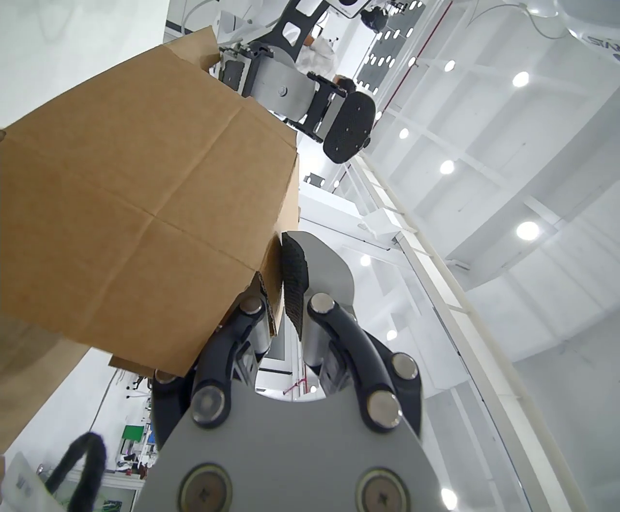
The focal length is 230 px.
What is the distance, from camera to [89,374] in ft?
7.980

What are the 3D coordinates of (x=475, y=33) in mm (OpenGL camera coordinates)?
(4429, 5343, -5006)

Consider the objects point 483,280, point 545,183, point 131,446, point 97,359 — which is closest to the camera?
point 97,359

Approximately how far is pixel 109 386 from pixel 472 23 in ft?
35.067

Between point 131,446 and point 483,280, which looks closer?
point 483,280

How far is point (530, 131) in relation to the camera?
3906mm

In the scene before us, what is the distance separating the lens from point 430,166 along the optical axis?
5.683 metres

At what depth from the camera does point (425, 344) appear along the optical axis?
4107 millimetres

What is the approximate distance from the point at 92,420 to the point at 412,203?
726.8 centimetres

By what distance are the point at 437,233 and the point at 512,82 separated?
344.0cm

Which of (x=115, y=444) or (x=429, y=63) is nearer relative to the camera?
(x=115, y=444)

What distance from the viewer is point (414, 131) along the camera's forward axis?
6.194m

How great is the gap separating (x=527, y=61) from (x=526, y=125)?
143.5 centimetres

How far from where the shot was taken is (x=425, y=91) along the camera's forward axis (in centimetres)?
614.0

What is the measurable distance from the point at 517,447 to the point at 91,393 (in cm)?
526.6

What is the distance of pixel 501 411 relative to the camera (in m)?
2.727

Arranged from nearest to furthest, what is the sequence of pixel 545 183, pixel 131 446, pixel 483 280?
pixel 545 183 → pixel 483 280 → pixel 131 446

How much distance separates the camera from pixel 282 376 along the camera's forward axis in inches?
326.56

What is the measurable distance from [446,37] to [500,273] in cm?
644.6

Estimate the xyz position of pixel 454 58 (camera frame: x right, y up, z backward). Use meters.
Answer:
(4.092, 4.959, -5.454)

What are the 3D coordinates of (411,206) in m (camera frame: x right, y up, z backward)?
(2.963, 1.147, -5.901)

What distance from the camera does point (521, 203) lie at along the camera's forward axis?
397.3 cm

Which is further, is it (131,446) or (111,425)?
(131,446)
